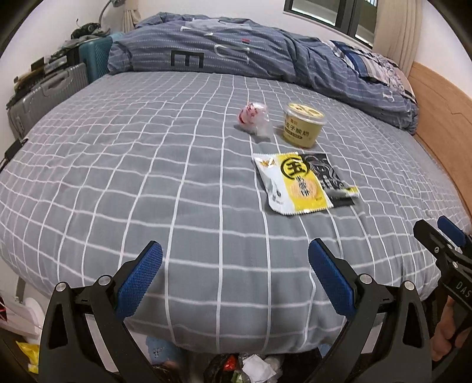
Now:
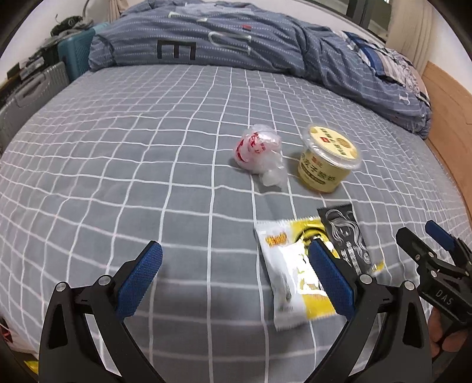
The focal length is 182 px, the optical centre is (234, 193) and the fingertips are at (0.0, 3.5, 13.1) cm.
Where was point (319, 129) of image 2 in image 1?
[295, 105]
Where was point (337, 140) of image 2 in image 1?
[309, 110]
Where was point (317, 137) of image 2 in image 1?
[293, 107]
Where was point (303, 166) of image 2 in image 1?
[286, 129]
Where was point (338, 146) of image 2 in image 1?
[308, 112]
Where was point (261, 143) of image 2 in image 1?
[255, 108]
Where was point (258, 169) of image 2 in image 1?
[253, 129]
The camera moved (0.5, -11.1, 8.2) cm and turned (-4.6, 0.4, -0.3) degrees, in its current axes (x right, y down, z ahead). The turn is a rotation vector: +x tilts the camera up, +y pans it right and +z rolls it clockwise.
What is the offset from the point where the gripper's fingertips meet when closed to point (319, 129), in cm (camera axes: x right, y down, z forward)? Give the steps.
Match in image 1: (295, 105)
Lens distortion: too large to triangulate
Depth ~ 21.6 cm
Right of the camera ~ 11.6 cm
Down from the camera ~ -8.6 cm
Offset = (right, down, depth) - fingertips = (11.6, -8.6, 21.6) - (0.0, 3.5, 13.1) = (11.6, -12.1, 8.5) cm
Between the fingers? no
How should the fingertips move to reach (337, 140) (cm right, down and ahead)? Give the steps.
Match in image 1: (309, 110)
Lens distortion: too large to triangulate
Depth ~ 20.4 cm
Right of the camera ~ 13.6 cm
Down from the camera ~ -7.0 cm
Offset = (right, down, depth) - fingertips = (13.6, -7.0, 20.4) - (0.0, 3.5, 13.1) = (13.6, -10.5, 7.3) cm
Between the fingers? no
